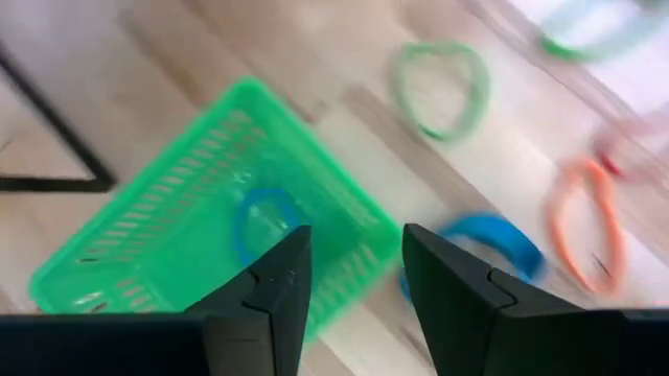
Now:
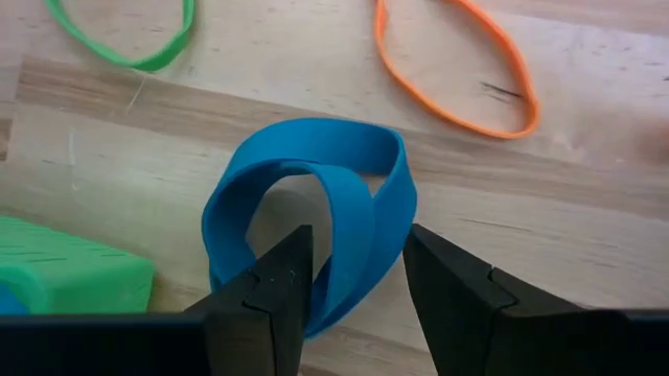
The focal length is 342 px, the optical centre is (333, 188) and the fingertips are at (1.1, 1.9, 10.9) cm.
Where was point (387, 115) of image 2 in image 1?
[537, 241]
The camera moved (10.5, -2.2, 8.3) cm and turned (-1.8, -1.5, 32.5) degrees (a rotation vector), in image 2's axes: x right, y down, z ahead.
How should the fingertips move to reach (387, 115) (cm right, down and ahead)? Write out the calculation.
In image 1: (537, 241)
Lens distortion: small
Without the rotation = (537, 241) rotated by (1.8, 1.5, -32.5) degrees = (543, 109)
Parallax in x = 543 - 387 = 156 px
Pixels from centre = 543 - 333 = 210 px
Depth = (focal length * move right - pixels from centre * move ahead) / parallax = (342 * 10.5 - 210 * 8.3) / 156 = (3591 - 1743) / 156 = 1848 / 156 = 11.8 cm
Right of the camera = (x - centre x) * depth / focal length = (387 - 333) * 11.8 / 342 = 1.9 cm
Down from the camera = (y - centre y) * depth / focal length = (115 - 188) * 11.8 / 342 = -2.5 cm
From the fingertips = (right, down, depth) - fingertips = (1.9, -2.5, 11.8) - (1.1, 1.9, 10.9) = (0.8, -4.4, 0.9) cm
Between the fingers? no
